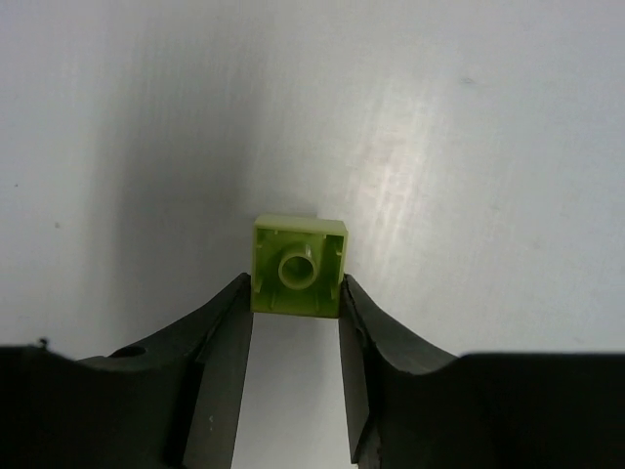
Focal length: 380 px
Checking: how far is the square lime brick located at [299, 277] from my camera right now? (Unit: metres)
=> around 0.137 m
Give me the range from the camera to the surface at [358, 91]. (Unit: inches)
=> around 6.6 in
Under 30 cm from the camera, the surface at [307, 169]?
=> yes
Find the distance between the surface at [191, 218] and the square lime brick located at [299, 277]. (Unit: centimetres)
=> around 6.6 cm
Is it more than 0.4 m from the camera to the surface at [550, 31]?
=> no
